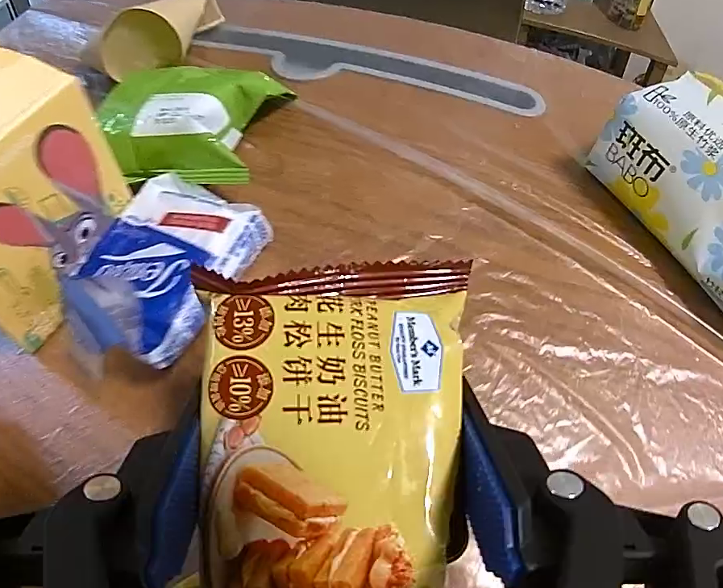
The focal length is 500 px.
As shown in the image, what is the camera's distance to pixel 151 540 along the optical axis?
0.067m

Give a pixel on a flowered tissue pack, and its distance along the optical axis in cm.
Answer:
[722,198], 16.2 cm

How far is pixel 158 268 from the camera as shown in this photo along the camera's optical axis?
156mm

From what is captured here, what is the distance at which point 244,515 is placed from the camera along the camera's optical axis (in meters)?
0.087

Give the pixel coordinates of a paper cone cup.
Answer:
[154,33]

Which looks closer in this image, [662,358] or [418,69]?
[662,358]

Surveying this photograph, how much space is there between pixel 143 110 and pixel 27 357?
0.114 metres

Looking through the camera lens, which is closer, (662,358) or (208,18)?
(662,358)

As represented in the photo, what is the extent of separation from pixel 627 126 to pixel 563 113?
0.065 m

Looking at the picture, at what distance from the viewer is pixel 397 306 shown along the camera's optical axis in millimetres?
110

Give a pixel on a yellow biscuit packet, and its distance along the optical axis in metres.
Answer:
(331, 440), 0.094 metres

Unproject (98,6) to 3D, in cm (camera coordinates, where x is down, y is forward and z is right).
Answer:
(-24.9, 33.3, -22.6)

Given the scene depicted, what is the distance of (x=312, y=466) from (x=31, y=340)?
0.458ft

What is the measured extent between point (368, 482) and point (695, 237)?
0.556ft

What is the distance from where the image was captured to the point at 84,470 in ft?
0.480

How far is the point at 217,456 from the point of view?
0.092 meters

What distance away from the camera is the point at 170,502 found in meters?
0.076

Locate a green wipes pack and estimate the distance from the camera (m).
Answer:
(182, 122), 0.179 m

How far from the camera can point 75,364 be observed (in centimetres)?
16.8

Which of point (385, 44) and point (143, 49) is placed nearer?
point (143, 49)

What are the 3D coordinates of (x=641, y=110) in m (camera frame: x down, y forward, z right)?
(-0.076, 0.177, 0.120)
